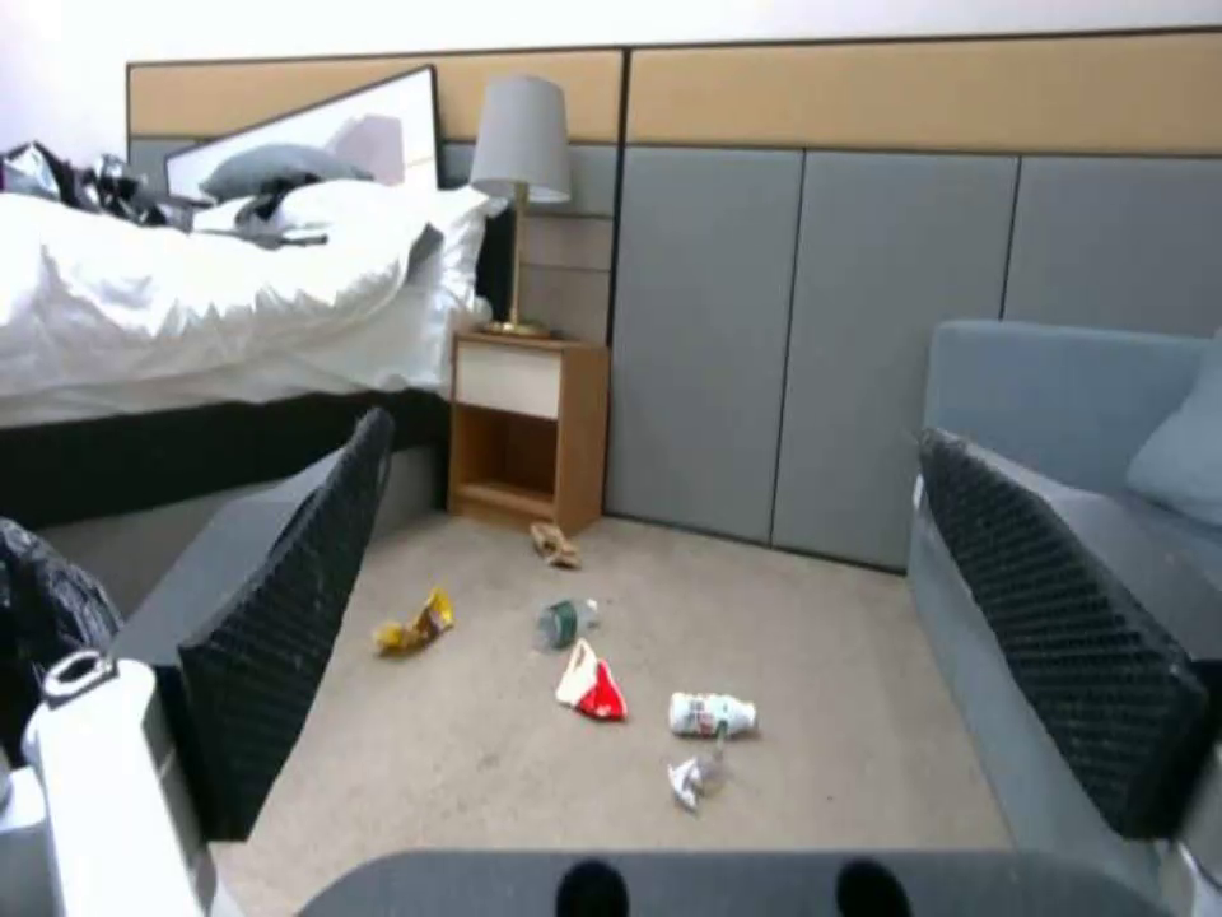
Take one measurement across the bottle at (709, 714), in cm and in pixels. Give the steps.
Actual span: about 14.4 cm
Edges: (668, 713), (756, 716)
Span in the image = sqrt((756 - 668)^2 + (716 - 713)^2) = 88 px
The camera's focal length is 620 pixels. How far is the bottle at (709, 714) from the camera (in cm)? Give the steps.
Depth = focal length * actual span / span in the image = 620 * 14.4 / 88 = 101.5 cm
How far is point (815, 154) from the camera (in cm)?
181.6
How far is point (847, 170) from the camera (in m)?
1.795
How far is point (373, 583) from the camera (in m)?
1.397
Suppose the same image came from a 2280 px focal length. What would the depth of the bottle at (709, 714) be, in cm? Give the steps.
Depth = focal length * actual span / span in the image = 2280 * 14.4 / 88 = 373.1 cm
